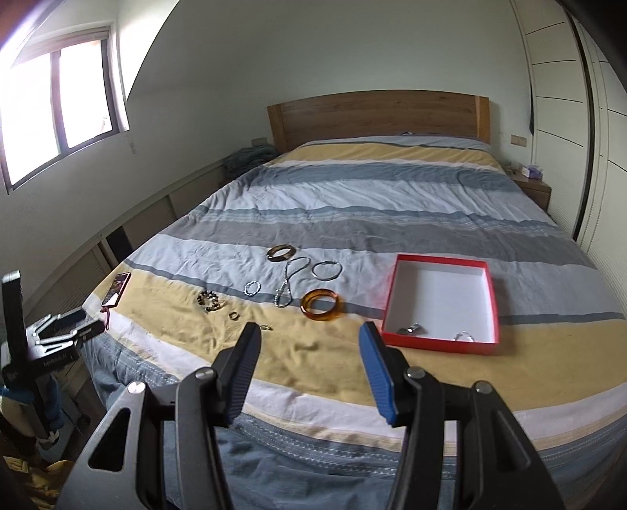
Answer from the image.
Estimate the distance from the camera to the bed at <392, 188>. 0.91 metres
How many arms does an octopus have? Eight
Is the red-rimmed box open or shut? Open
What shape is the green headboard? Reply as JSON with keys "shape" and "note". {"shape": "roughly rectangular", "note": "The headboard is brown wood, not green."}
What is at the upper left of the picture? A window
